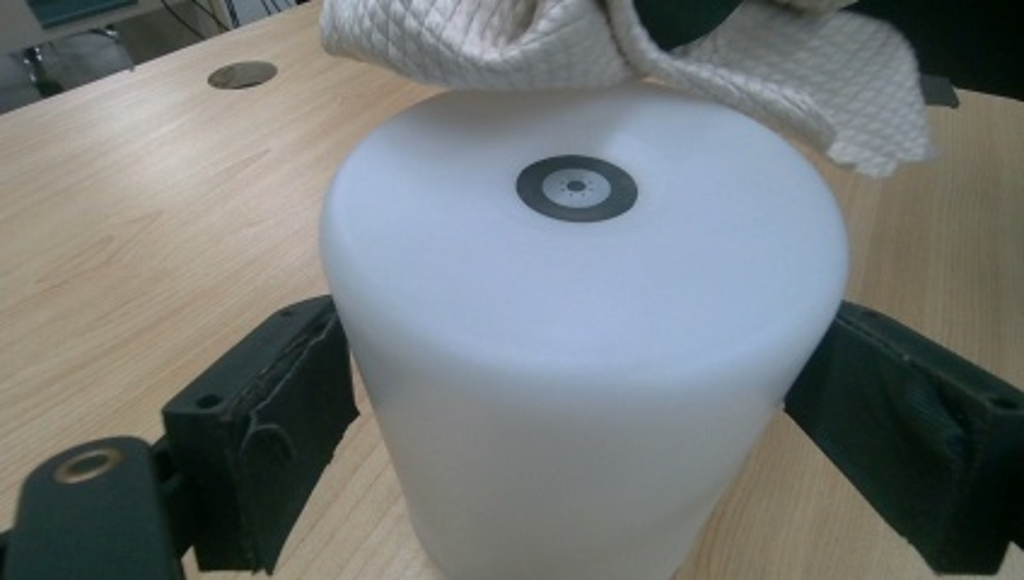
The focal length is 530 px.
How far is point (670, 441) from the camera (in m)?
0.058
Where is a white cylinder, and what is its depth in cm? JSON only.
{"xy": [585, 320], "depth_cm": 5.6}
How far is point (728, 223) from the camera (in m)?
0.068
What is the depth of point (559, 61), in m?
0.088
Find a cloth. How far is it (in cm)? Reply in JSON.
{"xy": [539, 47], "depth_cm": 9.5}
